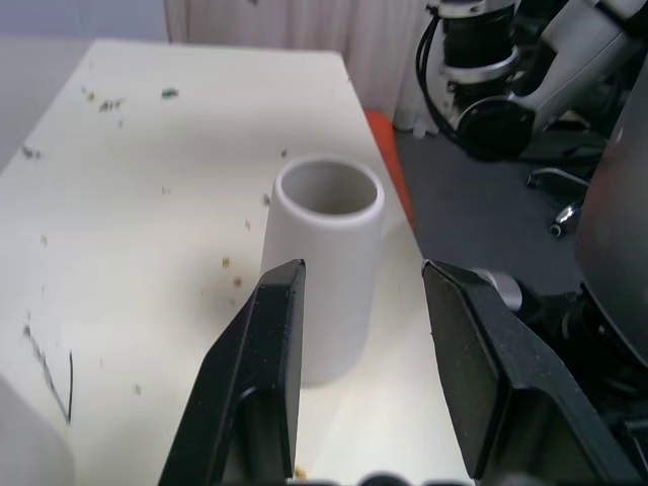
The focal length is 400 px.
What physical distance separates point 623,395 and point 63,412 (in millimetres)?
427

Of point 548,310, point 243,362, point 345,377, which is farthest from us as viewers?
point 548,310

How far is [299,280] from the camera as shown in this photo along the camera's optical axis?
85 mm

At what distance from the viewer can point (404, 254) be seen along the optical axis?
0.36 meters

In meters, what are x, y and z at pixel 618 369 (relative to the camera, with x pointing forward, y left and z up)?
(0.331, -0.248, -0.105)

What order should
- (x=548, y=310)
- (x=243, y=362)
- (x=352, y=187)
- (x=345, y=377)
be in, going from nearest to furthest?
(x=243, y=362) → (x=352, y=187) → (x=345, y=377) → (x=548, y=310)

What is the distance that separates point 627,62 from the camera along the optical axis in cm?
32.6

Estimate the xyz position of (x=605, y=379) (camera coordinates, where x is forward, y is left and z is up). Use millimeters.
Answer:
(339, -243, -116)

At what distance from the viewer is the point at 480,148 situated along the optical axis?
36.0 cm

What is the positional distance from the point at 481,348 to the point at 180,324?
0.849 feet

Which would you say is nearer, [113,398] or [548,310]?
[113,398]

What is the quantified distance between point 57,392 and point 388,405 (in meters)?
0.21

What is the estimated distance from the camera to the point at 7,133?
1.403 feet

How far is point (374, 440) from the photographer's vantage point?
245 mm

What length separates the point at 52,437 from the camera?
7.83 inches

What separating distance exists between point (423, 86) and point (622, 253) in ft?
0.75

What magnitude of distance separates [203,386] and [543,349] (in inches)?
2.22

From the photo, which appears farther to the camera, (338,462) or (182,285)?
(182,285)

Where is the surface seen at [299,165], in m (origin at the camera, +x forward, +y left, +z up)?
(0.213, 0.014, 0.043)

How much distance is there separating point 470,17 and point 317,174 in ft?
0.69

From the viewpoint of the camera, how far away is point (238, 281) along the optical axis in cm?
31.7

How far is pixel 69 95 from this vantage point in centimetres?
49.8

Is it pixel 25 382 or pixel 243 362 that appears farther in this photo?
pixel 25 382
